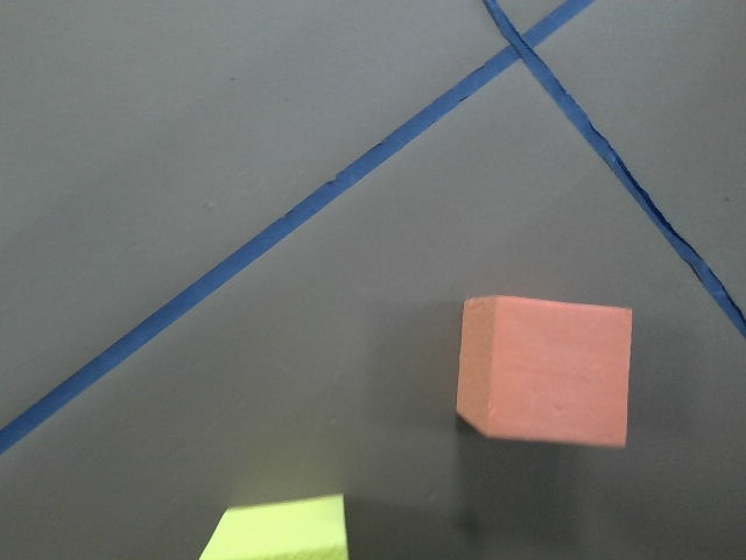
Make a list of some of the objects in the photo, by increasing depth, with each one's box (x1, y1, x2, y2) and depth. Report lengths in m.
- red cube: [457, 296, 632, 447], 0.232 m
- yellow-green block: [200, 495, 349, 560], 0.236 m

